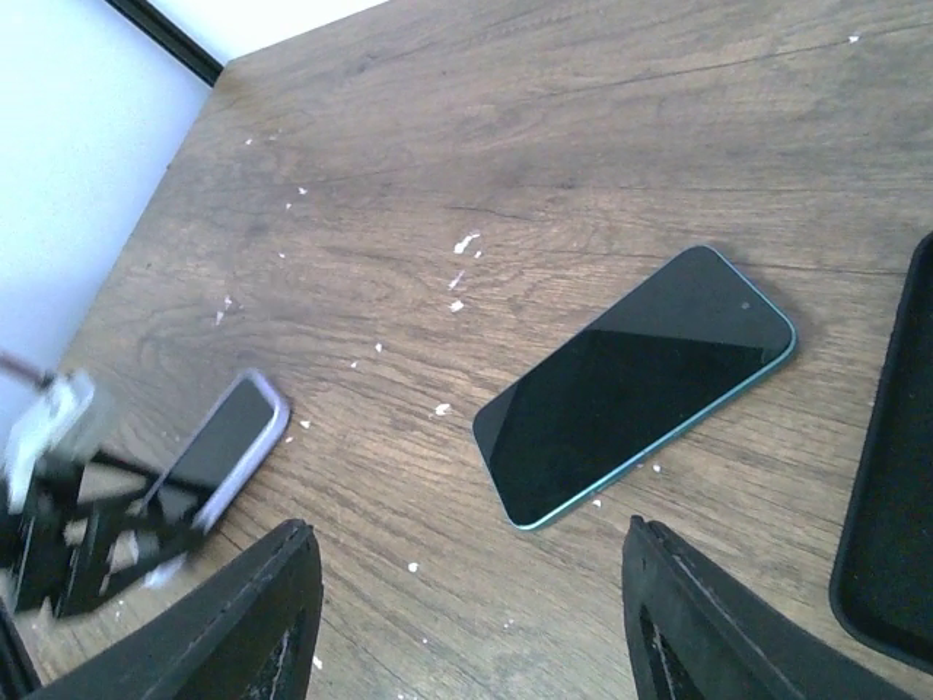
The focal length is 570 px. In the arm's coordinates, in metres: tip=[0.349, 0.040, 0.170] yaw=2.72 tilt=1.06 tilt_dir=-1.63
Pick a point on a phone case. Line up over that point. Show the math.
Phone case: at (882, 572)
Where the gripper would land: (700, 620)
Error right in the picture ≈ 0.060 m
Error up in the picture ≈ 0.012 m
Picture right, in the arm's axes = (cos(yaw), sin(yaw)) = (cos(2.72), sin(2.72)) = (-0.912, 0.409)
Picture up, in the arm's axes = (-sin(yaw), cos(yaw)) = (-0.409, -0.912)
Move = error right × picture right + error up × picture up = 0.060 × (-0.912, 0.409) + 0.012 × (-0.409, -0.912) = (-0.060, 0.014) m
New position = tip + move = (0.349, 0.040) + (-0.060, 0.014) = (0.289, 0.054) m
Length of the move = √((-0.060)² + 0.014²) = 0.062 m
Lined up before the move (within 0.02 m)? 0.062 ≥ 0.02, so no
